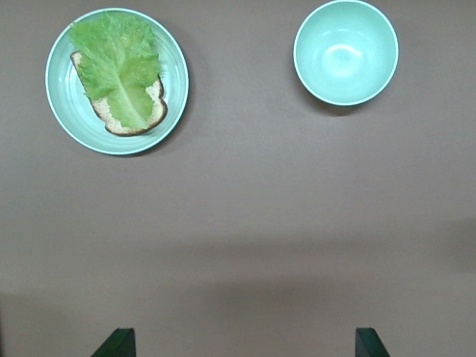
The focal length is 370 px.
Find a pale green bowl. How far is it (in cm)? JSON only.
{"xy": [345, 51], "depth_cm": 52.2}
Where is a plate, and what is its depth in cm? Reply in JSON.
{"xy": [70, 106], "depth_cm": 53.3}
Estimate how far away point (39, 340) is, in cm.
57.8
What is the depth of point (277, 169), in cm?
55.1
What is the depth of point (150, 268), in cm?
56.6
